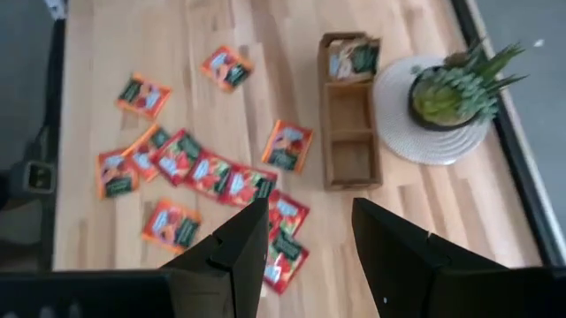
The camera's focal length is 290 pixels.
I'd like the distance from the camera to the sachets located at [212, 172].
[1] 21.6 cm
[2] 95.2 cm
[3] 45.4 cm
3
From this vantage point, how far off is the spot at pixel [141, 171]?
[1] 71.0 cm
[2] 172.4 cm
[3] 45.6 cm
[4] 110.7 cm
3
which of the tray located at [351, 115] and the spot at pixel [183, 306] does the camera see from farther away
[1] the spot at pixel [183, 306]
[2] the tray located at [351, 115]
2
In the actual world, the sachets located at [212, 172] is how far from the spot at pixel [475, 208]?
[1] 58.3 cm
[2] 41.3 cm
2
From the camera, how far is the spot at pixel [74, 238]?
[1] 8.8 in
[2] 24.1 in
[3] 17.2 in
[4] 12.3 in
3
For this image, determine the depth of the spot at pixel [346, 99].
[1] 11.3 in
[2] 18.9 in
2
